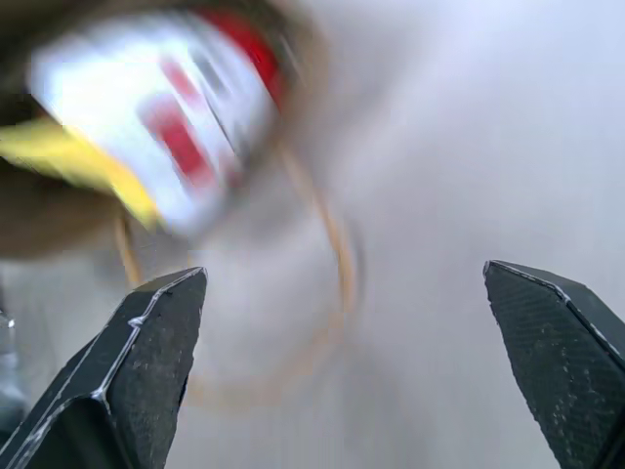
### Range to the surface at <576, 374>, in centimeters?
6.7

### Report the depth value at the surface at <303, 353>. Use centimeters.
14.4

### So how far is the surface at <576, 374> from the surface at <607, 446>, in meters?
0.011

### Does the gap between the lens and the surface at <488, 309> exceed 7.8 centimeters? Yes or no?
Yes.

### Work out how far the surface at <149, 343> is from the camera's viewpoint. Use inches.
2.7

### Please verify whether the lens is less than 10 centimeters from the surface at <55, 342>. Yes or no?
No.

